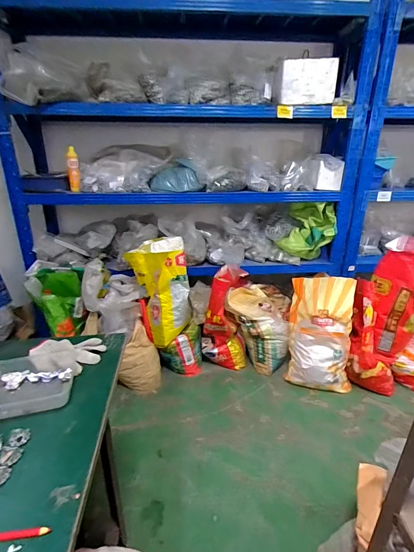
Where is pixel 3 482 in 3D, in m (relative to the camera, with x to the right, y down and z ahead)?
(-0.354, 0.357, 0.541)

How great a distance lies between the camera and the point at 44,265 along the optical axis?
1.812m

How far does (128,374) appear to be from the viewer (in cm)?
166.2

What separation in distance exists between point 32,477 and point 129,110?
1.561 metres

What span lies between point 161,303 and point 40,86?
3.740 ft

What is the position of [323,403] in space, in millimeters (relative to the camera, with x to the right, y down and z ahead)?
(630, 685, 1679)

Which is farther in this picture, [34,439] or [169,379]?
[169,379]

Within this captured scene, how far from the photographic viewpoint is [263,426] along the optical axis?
156.6 cm

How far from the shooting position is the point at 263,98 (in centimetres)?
164.8

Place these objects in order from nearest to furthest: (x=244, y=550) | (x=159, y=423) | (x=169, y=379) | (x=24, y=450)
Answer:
1. (x=24, y=450)
2. (x=244, y=550)
3. (x=159, y=423)
4. (x=169, y=379)

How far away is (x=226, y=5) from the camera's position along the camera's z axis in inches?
63.30

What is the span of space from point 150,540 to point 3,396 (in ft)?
2.477

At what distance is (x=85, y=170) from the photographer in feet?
5.685

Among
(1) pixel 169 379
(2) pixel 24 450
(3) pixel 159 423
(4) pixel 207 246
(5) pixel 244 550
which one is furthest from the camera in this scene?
(4) pixel 207 246

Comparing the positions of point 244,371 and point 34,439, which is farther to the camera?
point 244,371

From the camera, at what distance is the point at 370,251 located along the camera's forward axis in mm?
2169

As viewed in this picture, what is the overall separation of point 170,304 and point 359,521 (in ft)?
3.886

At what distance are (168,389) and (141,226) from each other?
3.074 ft

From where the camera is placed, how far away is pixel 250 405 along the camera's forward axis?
5.537 feet

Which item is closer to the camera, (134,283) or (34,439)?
(34,439)

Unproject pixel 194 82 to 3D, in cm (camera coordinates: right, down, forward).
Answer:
(-6.4, -100.6, 162.1)

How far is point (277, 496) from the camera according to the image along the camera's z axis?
1.233 m

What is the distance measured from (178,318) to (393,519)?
1295 mm
